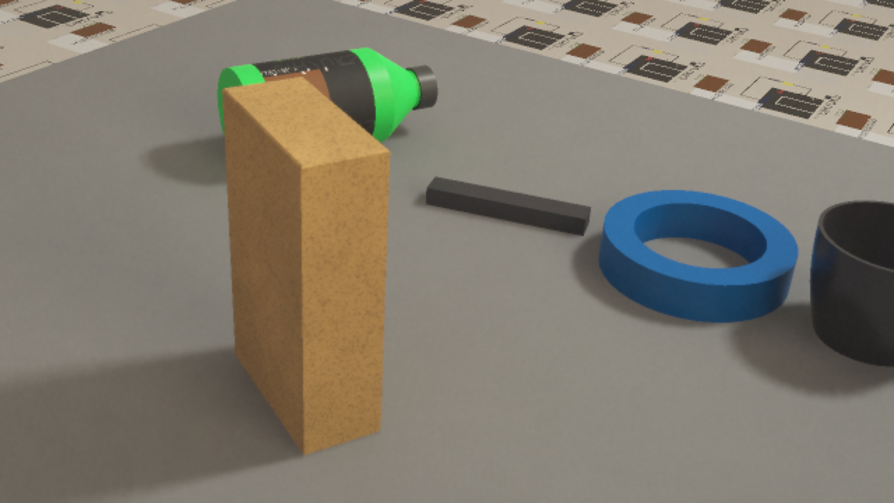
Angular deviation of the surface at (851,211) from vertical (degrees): 2 deg
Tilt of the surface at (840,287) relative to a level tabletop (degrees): 84 deg
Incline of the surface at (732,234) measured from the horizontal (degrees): 90 deg
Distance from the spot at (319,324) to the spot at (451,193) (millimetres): 248 mm
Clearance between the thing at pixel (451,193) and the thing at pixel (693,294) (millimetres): 14 mm
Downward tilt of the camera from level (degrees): 30 deg
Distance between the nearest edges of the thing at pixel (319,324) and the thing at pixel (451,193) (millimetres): 163 mm
